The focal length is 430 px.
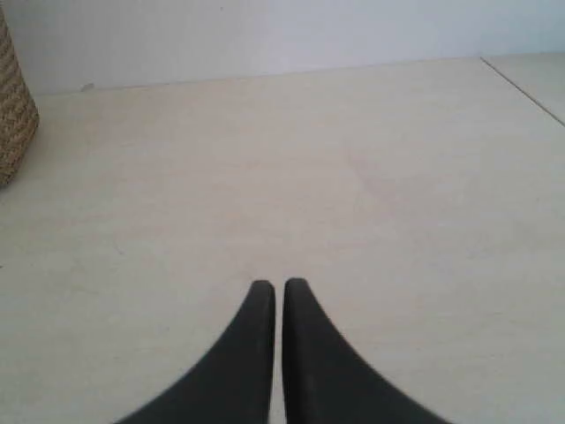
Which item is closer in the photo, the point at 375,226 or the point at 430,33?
the point at 375,226

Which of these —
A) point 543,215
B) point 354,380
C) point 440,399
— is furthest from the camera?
point 543,215

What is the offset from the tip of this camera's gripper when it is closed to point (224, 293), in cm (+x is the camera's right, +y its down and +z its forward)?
(-4.2, 4.1, 20.4)

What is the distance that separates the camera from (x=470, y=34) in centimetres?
64.9

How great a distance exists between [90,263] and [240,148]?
0.673 ft

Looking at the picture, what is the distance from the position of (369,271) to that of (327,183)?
122mm

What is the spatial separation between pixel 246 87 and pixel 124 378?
1.478ft

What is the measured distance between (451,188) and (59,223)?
36.6 cm

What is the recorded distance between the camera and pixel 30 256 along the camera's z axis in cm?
37.2

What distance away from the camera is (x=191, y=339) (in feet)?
0.97

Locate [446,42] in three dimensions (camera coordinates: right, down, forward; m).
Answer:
(0.246, -0.227, 0.654)

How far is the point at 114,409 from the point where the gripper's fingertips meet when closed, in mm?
195

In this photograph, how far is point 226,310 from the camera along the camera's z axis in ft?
1.02

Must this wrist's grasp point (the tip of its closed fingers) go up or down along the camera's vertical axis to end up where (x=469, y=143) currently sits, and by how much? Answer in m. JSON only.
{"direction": "up", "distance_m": 0.088}

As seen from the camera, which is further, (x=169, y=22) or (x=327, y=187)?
(x=169, y=22)

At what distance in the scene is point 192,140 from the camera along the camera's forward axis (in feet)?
1.69

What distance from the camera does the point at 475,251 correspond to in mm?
344

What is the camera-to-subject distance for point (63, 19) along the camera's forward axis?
0.60m

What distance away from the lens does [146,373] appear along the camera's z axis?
0.908 feet

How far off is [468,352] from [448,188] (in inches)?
6.91

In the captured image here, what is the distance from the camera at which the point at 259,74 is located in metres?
0.67

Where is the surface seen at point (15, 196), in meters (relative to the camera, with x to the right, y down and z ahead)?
(-0.270, 0.001, 0.446)

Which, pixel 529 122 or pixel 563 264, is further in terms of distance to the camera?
pixel 529 122

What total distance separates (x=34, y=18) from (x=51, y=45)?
0.04 meters

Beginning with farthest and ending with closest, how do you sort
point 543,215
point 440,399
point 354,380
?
point 543,215 > point 440,399 > point 354,380

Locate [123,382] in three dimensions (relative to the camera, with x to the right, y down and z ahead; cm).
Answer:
(-9.8, 11.6, 27.3)

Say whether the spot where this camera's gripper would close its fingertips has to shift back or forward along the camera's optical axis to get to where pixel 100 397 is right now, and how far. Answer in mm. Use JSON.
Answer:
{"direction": "forward", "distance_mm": 146}
